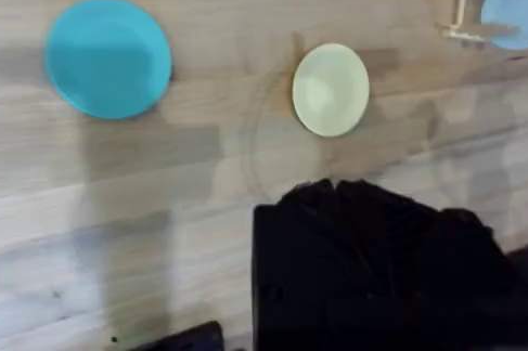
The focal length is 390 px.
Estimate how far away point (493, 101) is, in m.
0.64
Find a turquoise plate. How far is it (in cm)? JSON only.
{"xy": [108, 57], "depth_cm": 38.2}
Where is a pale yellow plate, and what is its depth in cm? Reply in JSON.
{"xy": [331, 89], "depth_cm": 49.6}
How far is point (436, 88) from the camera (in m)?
0.58
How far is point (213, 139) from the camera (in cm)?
44.3
